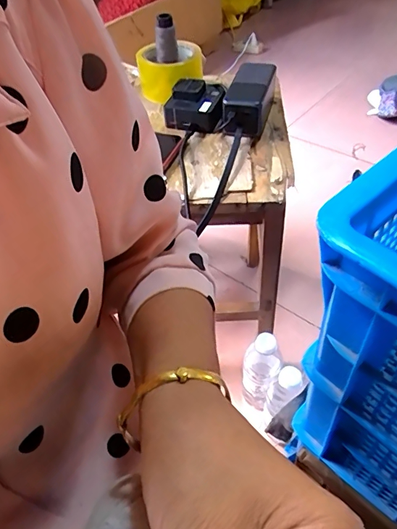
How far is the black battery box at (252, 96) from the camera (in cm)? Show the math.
Edges: (257, 62), (243, 135)
Actual span ≈ 10.3 cm
Span in pixels = √((257 - 243)² + (135 - 62)²) = 74 px
Focal length ≈ 420 px
Depth = focal length × actual span / span in pixels = 420 × 10.3 / 74 = 58.5 cm
